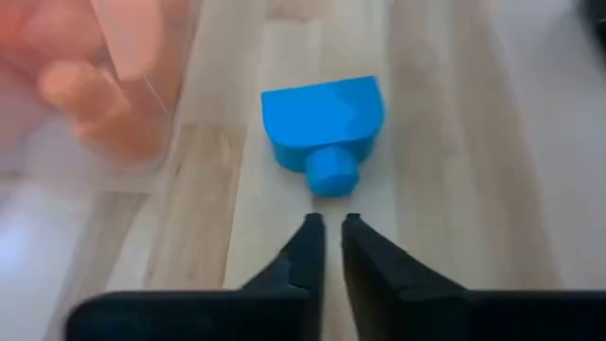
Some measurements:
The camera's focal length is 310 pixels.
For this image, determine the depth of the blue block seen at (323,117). 159 millimetres
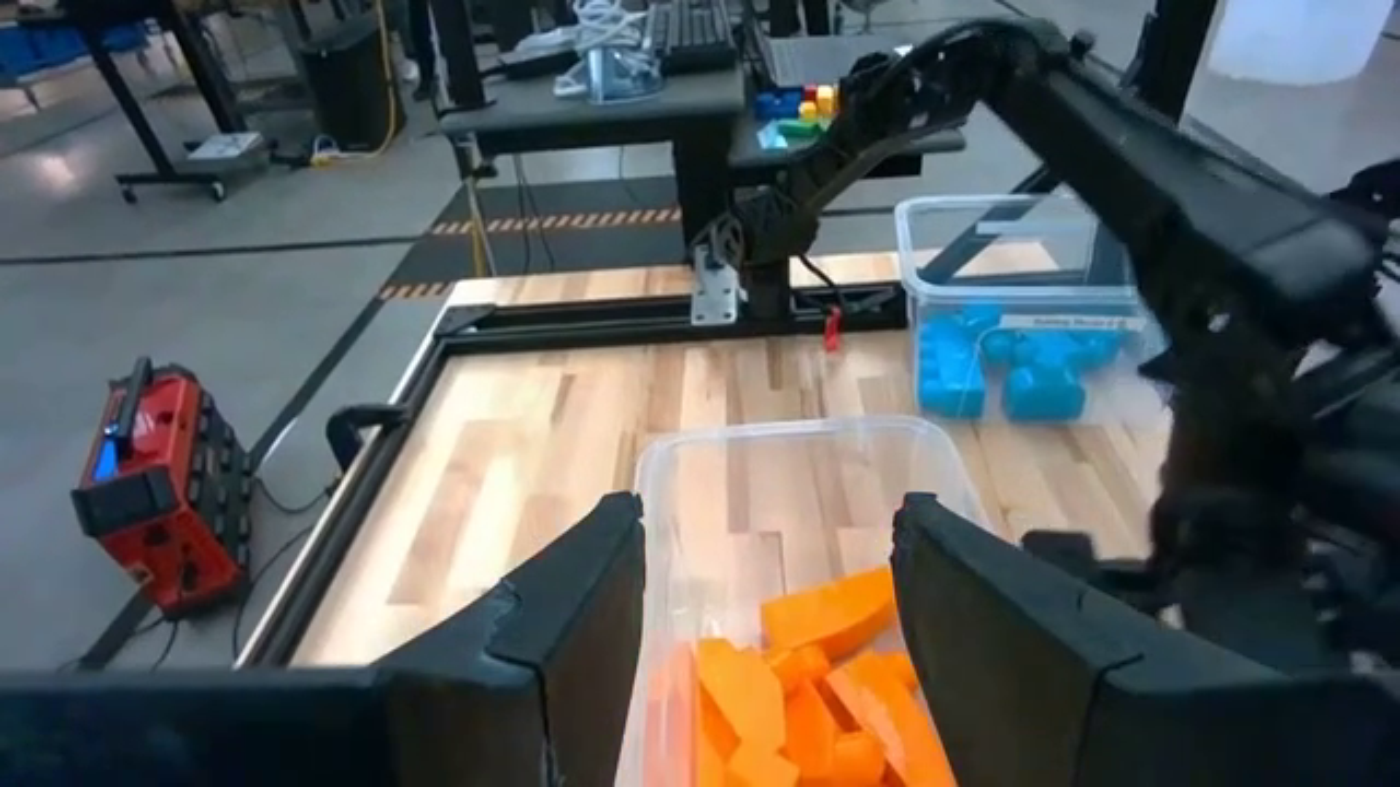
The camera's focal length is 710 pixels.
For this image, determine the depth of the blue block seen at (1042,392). 620 millimetres
